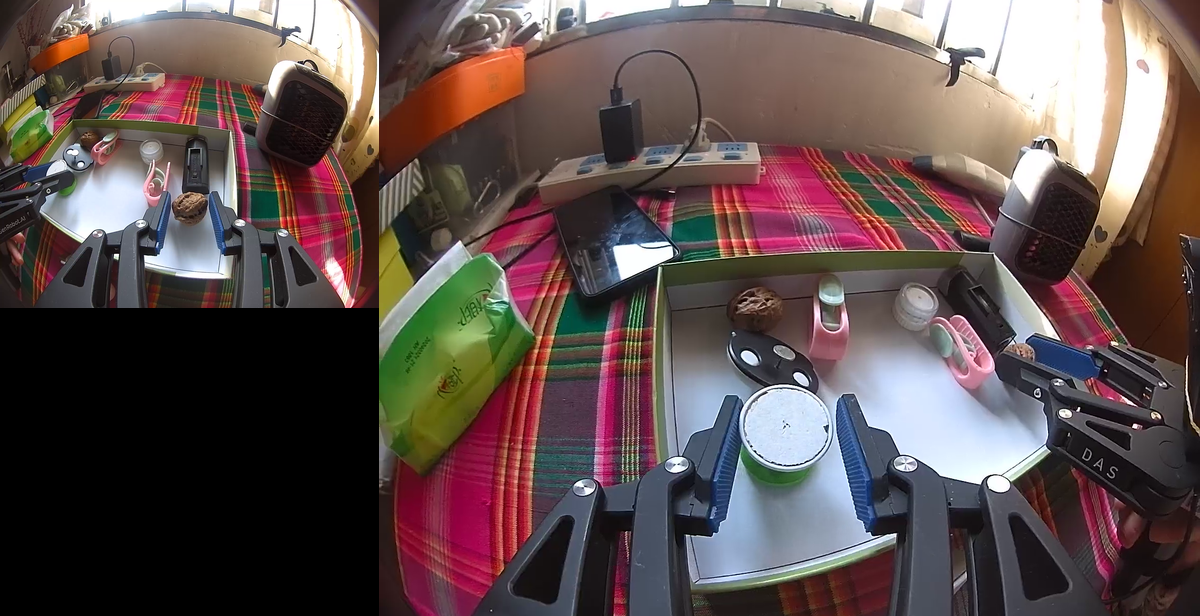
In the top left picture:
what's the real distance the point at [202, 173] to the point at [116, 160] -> About 11.0 centimetres
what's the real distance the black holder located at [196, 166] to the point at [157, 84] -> About 26.5 centimetres
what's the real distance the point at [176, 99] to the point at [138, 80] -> About 12.2 centimetres
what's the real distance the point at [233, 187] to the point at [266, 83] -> About 43.8 centimetres
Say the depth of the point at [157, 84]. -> About 31.4 centimetres
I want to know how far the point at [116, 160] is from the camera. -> About 16.9 centimetres
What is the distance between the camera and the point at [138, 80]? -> About 30.1 centimetres
